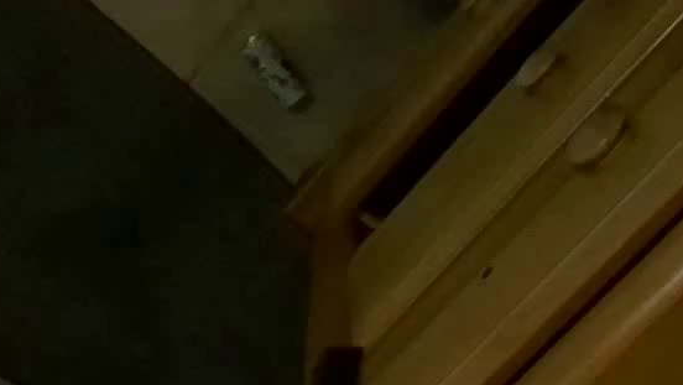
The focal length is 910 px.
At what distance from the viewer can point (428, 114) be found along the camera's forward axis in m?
0.910

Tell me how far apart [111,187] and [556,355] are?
100.0 centimetres

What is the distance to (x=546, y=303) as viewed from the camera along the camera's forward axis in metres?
0.424

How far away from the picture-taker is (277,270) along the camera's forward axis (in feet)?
4.410

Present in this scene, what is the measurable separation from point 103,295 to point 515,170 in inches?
34.68

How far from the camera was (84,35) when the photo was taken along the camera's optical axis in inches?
49.48

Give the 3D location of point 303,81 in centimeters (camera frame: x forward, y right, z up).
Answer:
(128.5, -5.0, 15.3)

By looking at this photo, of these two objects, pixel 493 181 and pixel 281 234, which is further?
pixel 281 234

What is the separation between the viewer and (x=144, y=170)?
130.5 cm

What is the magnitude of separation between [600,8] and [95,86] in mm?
757

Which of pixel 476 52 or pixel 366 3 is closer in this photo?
pixel 476 52

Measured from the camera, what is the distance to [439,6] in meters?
1.243

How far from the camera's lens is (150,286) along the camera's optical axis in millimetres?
1356

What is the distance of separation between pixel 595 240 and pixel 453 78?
0.495m

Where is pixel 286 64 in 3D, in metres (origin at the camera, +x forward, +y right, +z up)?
(1.273, -0.072, 0.173)

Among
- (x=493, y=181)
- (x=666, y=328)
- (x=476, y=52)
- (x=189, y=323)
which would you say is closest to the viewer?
(x=666, y=328)

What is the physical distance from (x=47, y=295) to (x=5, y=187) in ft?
0.547

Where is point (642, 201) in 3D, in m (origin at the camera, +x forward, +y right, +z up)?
(0.409, 0.139, -0.004)

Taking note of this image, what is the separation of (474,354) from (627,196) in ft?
0.353

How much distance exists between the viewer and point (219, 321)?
1370 mm

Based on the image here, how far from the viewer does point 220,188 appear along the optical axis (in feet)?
4.303

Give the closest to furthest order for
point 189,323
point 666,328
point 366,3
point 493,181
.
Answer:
point 666,328, point 493,181, point 366,3, point 189,323
